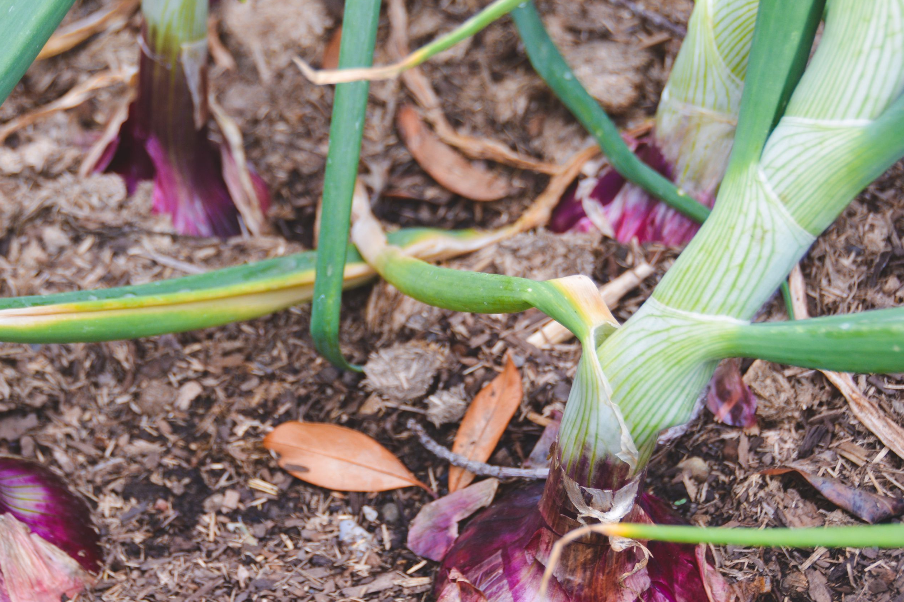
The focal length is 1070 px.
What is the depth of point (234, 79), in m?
0.473
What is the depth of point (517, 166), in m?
0.429
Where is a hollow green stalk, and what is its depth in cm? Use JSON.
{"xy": [177, 296], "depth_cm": 32.5}
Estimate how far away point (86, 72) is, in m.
0.478
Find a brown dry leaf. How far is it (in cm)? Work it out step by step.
Position in the image: (338, 458)
Endpoints: (265, 437), (430, 490)
Span in the image = √((430 − 265)² + (490 − 437)²) = 173 px
Physical span ≈ 5.7 cm
Distance from the camera = focal length × physical span / span in the image = 1070 × 5.7 / 173 = 35.3 cm
